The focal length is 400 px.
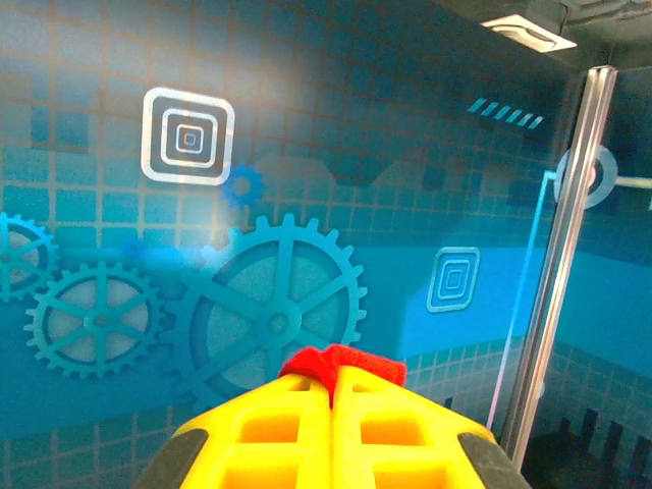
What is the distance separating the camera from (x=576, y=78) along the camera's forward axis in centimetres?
73.3

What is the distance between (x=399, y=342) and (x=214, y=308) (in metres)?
0.322

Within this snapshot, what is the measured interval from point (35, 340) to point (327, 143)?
14.69 inches

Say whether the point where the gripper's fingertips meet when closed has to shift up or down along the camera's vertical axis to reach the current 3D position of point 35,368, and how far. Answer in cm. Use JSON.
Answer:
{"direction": "down", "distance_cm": 8.6}

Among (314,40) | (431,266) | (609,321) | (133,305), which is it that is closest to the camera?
(133,305)

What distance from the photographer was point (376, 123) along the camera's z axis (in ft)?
1.717

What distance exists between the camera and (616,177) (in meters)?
0.727

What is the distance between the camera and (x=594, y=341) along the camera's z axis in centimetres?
76.3

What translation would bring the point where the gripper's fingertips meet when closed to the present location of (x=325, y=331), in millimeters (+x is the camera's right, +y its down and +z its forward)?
(-2, 90, 468)

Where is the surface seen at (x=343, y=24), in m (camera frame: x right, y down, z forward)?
(0.021, -0.259, 0.465)

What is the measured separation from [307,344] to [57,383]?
28.9 centimetres

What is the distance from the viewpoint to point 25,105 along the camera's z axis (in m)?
0.332

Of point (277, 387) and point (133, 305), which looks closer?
point (277, 387)

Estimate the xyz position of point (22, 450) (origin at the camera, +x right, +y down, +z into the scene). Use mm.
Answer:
(-300, 205, 389)

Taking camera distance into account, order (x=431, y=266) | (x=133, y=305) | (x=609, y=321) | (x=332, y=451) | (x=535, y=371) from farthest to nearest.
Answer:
(x=535, y=371), (x=609, y=321), (x=431, y=266), (x=133, y=305), (x=332, y=451)

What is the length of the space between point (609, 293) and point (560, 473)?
39.1 centimetres

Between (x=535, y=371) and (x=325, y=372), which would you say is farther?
(x=535, y=371)

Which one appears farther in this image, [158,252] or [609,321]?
[609,321]

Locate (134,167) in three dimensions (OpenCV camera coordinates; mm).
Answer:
(-187, -75, 386)

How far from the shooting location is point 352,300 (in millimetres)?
574

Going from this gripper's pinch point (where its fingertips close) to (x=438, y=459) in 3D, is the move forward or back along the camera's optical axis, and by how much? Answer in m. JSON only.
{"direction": "back", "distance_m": 0.036}

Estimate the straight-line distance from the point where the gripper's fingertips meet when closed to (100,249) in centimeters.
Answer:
36.9

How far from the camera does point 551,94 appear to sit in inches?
27.69

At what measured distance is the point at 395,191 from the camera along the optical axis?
569mm

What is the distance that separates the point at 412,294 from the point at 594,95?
519 mm

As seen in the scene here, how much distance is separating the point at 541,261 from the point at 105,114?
800 mm

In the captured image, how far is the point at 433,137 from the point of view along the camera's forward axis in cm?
58.2
